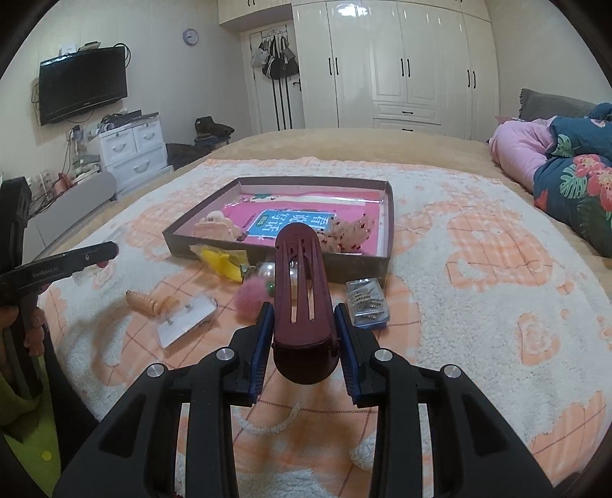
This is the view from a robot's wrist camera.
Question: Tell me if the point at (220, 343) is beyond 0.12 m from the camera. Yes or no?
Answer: yes

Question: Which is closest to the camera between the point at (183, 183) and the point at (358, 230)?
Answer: the point at (358, 230)

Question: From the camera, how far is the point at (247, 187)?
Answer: 0.467 m

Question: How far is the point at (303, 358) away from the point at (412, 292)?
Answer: 0.166 m

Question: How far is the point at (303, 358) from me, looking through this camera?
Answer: 0.087 m

